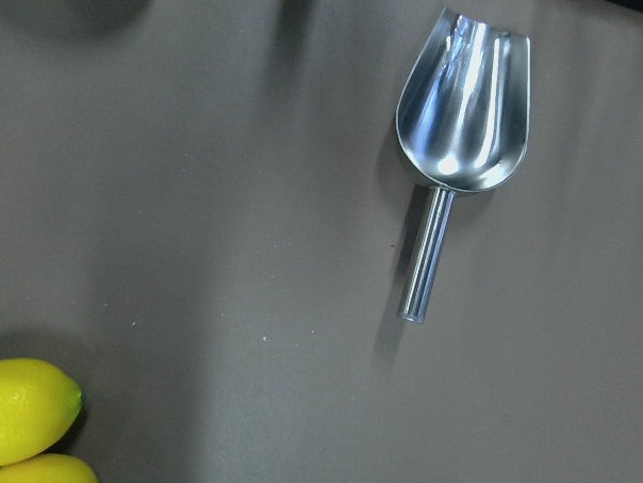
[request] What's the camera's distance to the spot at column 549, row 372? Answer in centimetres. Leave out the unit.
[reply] 39.9
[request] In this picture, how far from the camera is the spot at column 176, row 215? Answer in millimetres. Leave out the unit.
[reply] 369
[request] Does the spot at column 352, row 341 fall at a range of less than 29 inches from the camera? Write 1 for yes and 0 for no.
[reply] 1
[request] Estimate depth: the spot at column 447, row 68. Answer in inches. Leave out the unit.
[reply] 14.5
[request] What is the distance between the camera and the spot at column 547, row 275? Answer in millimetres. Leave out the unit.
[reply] 398
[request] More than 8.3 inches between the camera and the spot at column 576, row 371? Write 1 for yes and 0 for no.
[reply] 1
